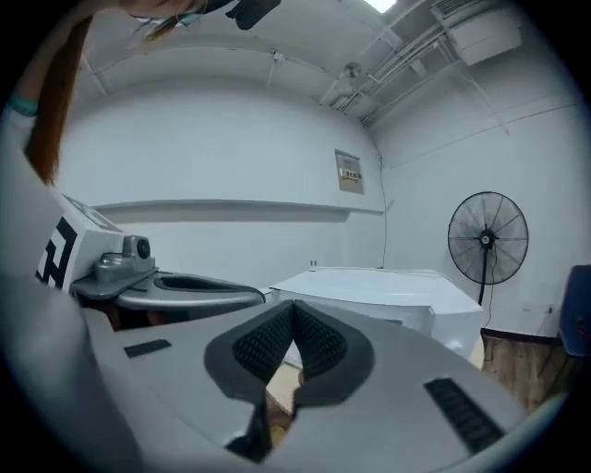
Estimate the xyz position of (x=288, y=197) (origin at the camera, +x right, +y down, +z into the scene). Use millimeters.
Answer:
(-70, -317, 1250)

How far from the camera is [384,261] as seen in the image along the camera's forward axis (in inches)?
69.50

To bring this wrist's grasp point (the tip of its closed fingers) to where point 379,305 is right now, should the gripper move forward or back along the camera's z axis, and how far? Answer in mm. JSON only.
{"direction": "forward", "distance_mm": 108}

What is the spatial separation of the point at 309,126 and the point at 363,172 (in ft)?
3.006

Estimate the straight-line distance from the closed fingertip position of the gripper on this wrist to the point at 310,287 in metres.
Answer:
0.243

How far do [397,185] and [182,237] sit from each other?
253.1 cm

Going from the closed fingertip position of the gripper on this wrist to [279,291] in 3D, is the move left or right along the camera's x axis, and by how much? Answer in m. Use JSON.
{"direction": "left", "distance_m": 0.036}

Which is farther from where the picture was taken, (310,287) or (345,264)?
(345,264)

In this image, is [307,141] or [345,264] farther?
[345,264]

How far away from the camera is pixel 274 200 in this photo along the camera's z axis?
1194mm

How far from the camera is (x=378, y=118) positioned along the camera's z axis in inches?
66.52

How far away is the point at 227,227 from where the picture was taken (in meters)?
1.146

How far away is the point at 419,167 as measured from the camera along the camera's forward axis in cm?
131.8

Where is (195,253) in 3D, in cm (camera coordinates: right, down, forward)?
(-84.7, 18.2, 101.7)

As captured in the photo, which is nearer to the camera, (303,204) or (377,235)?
(303,204)

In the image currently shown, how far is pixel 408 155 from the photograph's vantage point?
1428 mm

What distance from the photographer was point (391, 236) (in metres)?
1.700

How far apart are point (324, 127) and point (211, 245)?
1.844 m

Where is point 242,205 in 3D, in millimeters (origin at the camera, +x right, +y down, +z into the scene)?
(-488, -239, 1208)

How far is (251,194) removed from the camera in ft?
3.666

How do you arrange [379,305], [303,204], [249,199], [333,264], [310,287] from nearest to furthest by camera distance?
[379,305] < [310,287] < [249,199] < [303,204] < [333,264]

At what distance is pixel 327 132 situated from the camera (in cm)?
151.2

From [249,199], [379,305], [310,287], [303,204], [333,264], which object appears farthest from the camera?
[333,264]

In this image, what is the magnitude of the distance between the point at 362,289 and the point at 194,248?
1243 mm

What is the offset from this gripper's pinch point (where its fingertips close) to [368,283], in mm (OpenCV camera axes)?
(193, 78, 216)

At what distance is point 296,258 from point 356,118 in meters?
2.368

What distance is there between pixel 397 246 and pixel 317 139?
1682 millimetres
